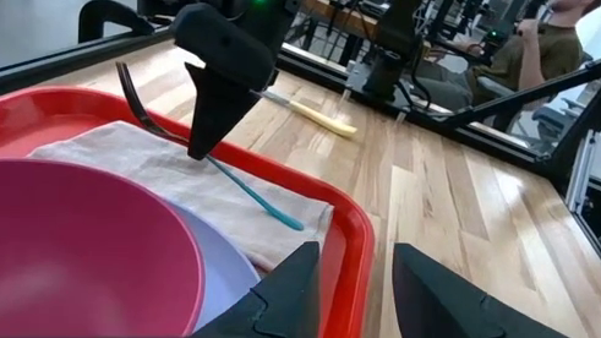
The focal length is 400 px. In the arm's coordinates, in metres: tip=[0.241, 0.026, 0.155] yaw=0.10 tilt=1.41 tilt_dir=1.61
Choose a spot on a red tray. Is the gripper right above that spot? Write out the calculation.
Red tray: at (33, 118)
Going straight down, the gripper lands: below the image
Offset right in the image ≈ -0.253 m
Offset up in the image ≈ 0.268 m
Image right, in the arm's axes = (cos(yaw), sin(yaw)) = (cos(0.10), sin(0.10)) = (0.995, 0.100)
Image up, in the arm's axes = (-sin(yaw), cos(yaw)) = (-0.100, 0.995)
Move = offset right × image right + offset up × image up = -0.253 × (0.995, 0.100) + 0.268 × (-0.100, 0.995) = (-0.279, 0.241) m
New position = tip + move = (0.241, 0.026) + (-0.279, 0.241) = (-0.038, 0.267) m
Distance to move = √((-0.279)² + 0.241²) = 0.369 m
Lined up (within 0.02 m)? 0.369 ≥ 0.02, so no
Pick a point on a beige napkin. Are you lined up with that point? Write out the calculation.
Beige napkin: at (118, 148)
Going straight down, the gripper lands: below the image
Offset right in the image ≈ -0.169 m
Offset up in the image ≈ 0.255 m
Image right, in the arm's axes = (cos(yaw), sin(yaw)) = (cos(0.10), sin(0.10)) = (0.995, 0.100)
Image up, in the arm's axes = (-sin(yaw), cos(yaw)) = (-0.100, 0.995)
Move = offset right × image right + offset up × image up = -0.169 × (0.995, 0.100) + 0.255 × (-0.100, 0.995) = (-0.194, 0.237) m
New position = tip + move = (0.241, 0.026) + (-0.194, 0.237) = (0.047, 0.263) m
Distance to move = √((-0.194)² + 0.237²) = 0.306 m
Lined up (within 0.02 m)? 0.306 ≥ 0.02, so no
